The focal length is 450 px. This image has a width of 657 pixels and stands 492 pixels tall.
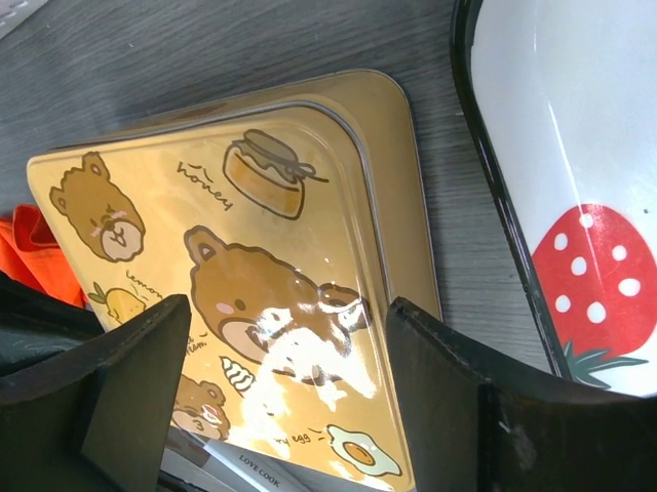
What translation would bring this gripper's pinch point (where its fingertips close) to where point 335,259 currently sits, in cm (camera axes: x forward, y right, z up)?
(0.3, 1.7, 1.5)

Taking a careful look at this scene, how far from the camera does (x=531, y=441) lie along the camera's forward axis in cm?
6.2

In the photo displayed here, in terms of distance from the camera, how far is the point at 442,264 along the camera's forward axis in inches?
8.17

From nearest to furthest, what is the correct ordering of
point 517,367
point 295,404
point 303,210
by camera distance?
point 517,367 → point 303,210 → point 295,404

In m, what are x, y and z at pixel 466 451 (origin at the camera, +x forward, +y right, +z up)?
(0.084, 0.026, -0.038)

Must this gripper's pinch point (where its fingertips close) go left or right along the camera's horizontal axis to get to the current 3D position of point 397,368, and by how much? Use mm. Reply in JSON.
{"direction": "right", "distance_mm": 36}

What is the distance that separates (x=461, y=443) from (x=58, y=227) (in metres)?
0.221

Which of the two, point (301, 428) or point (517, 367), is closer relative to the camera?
point (517, 367)

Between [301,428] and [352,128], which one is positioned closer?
[352,128]

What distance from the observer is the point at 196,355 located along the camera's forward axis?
0.221 m

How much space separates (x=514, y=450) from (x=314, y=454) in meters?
0.170

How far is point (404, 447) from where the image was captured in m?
0.182

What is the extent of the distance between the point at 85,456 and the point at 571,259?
169 millimetres

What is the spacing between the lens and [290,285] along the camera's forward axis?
0.548ft

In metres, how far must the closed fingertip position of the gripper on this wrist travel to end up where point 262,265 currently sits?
0.026

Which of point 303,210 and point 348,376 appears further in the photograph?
point 348,376

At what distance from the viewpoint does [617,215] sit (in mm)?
162

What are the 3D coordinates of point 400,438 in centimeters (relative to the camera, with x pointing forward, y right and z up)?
(18.0, 2.9, -7.8)

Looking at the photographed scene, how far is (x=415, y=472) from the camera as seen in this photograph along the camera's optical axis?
0.117 m

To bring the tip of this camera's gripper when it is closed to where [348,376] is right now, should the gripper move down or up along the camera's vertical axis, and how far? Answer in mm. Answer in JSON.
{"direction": "down", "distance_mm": 32}

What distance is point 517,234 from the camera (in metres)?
0.168

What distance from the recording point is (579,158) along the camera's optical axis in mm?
158

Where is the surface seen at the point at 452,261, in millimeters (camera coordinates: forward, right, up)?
(204, 55, -7)

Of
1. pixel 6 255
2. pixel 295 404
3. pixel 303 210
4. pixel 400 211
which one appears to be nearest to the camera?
pixel 303 210

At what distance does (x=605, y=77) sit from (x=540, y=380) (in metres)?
0.111

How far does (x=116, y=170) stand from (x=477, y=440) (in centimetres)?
16.8

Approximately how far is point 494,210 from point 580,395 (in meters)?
0.124
